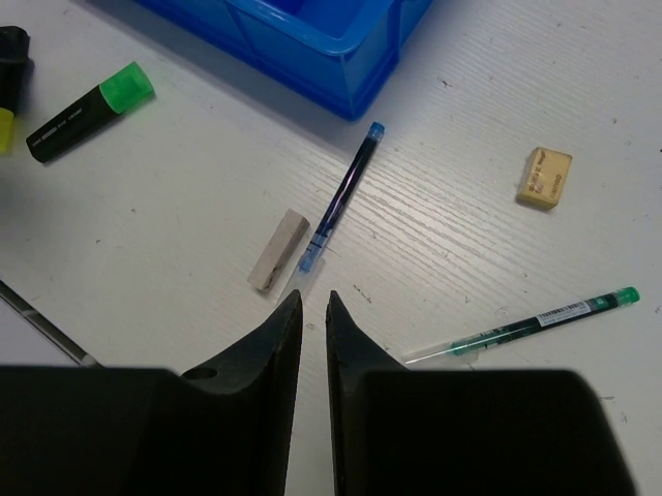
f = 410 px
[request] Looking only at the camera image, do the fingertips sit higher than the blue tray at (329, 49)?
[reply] No.
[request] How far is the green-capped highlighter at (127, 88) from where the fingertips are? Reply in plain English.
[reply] The distance from the fingertips to the green-capped highlighter at (127, 88) is 24.8 centimeters.
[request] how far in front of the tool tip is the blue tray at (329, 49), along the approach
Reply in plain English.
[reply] The remaining forward travel before the fingers are even with the blue tray is 12.2 centimeters.
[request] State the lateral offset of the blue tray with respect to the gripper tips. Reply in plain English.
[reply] The sideways correction needed to align the end effector with the blue tray is 0.4 centimeters right.
